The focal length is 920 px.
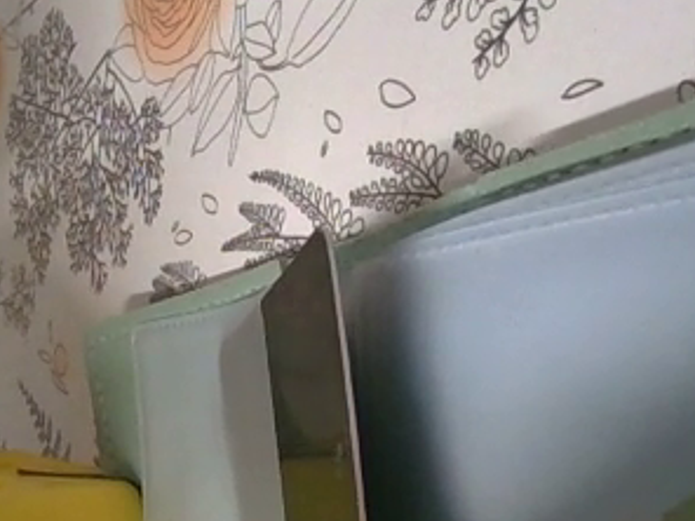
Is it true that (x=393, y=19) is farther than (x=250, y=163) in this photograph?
No

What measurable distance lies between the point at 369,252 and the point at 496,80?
25 mm

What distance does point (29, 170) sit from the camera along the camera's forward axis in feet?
0.736

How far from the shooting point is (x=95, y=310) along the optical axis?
0.192 m

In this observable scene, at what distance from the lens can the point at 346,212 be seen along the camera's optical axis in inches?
5.01

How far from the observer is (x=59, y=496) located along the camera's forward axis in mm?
151

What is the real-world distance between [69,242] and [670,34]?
5.81 inches

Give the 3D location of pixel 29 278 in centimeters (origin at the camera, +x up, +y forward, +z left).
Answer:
(-0.4, 22.2, 7.6)

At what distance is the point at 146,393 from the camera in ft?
0.532

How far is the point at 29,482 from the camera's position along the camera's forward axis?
0.510 ft

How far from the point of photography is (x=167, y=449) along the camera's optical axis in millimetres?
154

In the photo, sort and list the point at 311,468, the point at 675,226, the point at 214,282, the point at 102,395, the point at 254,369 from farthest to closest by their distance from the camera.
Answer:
the point at 102,395 > the point at 214,282 > the point at 254,369 > the point at 311,468 > the point at 675,226

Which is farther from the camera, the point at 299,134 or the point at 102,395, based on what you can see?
the point at 102,395

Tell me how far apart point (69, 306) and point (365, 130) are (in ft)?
0.342

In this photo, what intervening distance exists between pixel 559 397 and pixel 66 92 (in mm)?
154

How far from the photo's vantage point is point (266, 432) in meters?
0.125

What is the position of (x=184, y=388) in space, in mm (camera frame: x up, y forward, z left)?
(-21, 149, 27)
